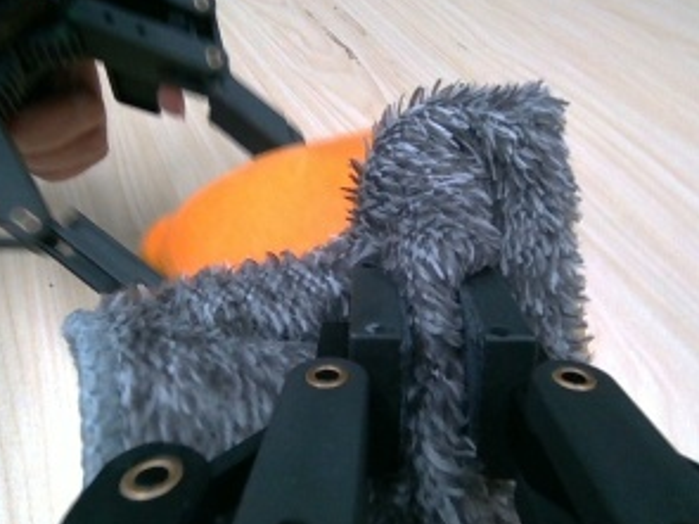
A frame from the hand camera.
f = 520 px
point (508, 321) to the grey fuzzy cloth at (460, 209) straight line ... 2.3 centimeters
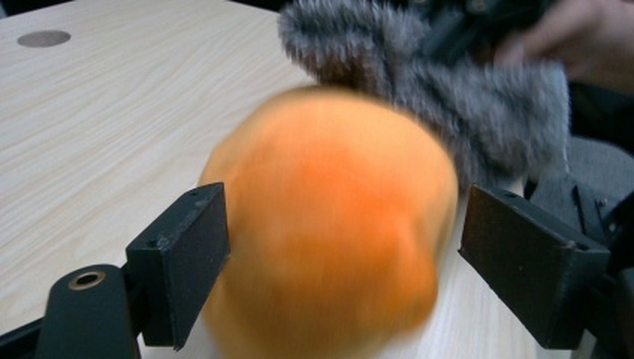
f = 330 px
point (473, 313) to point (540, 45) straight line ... 15.3 centimeters
